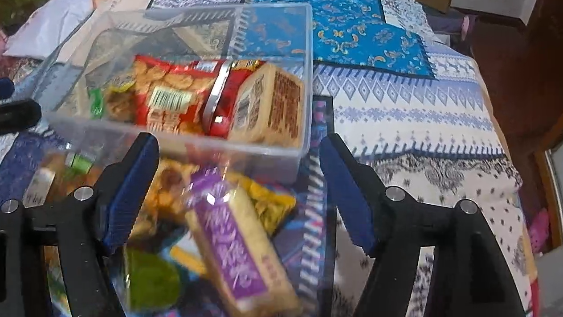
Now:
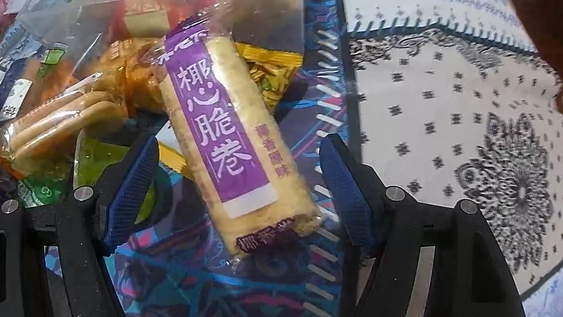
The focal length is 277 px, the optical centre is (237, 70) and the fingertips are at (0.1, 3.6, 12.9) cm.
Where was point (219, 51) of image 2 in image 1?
[236, 204]
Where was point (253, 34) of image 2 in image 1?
[258, 173]
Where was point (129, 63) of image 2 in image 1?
[155, 186]
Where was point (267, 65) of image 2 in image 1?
[268, 203]
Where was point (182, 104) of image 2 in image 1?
[207, 238]
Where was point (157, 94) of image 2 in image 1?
[181, 218]
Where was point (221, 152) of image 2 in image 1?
[235, 272]
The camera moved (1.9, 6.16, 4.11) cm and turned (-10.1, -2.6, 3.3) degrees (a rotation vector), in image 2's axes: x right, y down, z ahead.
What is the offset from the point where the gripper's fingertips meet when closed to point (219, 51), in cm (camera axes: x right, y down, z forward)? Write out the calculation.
Match in image 1: (236, 204)
Lens distortion: too large to triangulate
Depth ≈ 12.9 cm
Right of the camera = (x − centre x) × depth / focal length = (219 − 237) × 12.9 / 277 = -0.8 cm
Down from the camera = (y − centre y) × depth / focal length = (51 − 70) × 12.9 / 277 = -0.9 cm
From the fingertips = (right, down, depth) − fingertips = (-0.8, -0.9, 12.9) − (0.1, 3.6, 12.9) = (-0.9, -4.5, 0.0) cm
Between the fingers? no
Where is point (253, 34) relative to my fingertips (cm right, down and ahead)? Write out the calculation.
Match in image 1: (258, 173)
Lens distortion: small
Corrected for the turn = (258, 173) rotated by (10.1, 2.6, -3.3) degrees = (274, 119)
Shift in y = 119 − 34 = 85 px
Pixels from centre = 119 − 70 = 49 px
Depth = (focal length × move down − pixels from centre × move ahead) / shift = (277 × 6.16 − 49 × 4.11) / 85 = (1706.32 − 201.39) / 85 = 1504.93 / 85 = 17.7 cm
Right of the camera = (x − centre x) × depth / focal length = (253 − 237) × 17.7 / 277 = 1.0 cm
Down from the camera = (y − centre y) × depth / focal length = (34 − 70) × 17.7 / 277 = -2.3 cm
From the fingertips = (right, down, depth) − fingertips = (1.0, -2.3, 17.7) − (0.1, 3.6, 12.9) = (0.9, -5.9, 4.8) cm
Between the fingers? no
